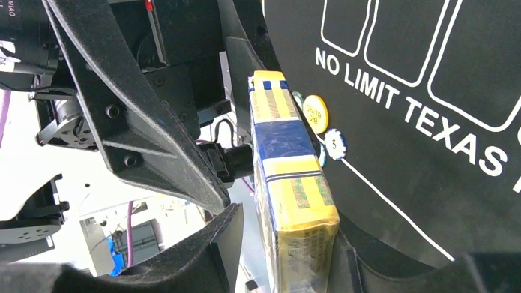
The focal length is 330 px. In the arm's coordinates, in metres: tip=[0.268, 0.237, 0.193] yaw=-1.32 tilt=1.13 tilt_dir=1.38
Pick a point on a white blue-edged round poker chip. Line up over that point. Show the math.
White blue-edged round poker chip: pixel (333, 138)
Going straight down, the gripper lands at: (506, 137)
Error right in the picture ≈ -0.191 m
Error up in the picture ≈ -0.069 m
Picture right, in the arm's axes = (cos(yaw), sin(yaw)) = (cos(-1.32), sin(-1.32)) = (0.248, -0.969)
Picture up, in the arm's axes = (-sin(yaw), cos(yaw)) = (0.969, 0.248)
Move = error right * picture right + error up * picture up = -0.191 * (0.248, -0.969) + (-0.069) * (0.969, 0.248) = (-0.114, 0.168) m
Goal = tip + move = (0.268, 0.237) + (-0.114, 0.168) = (0.154, 0.405) m
Distance to move = sqrt((-0.114)^2 + 0.168^2) = 0.203 m
Lined up before moving (within 0.02 m)? 0.203 >= 0.02, so no
